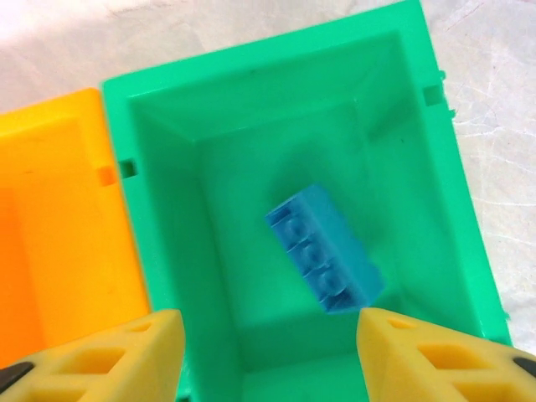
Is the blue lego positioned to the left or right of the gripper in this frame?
right

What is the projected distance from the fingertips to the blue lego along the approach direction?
6.7 cm

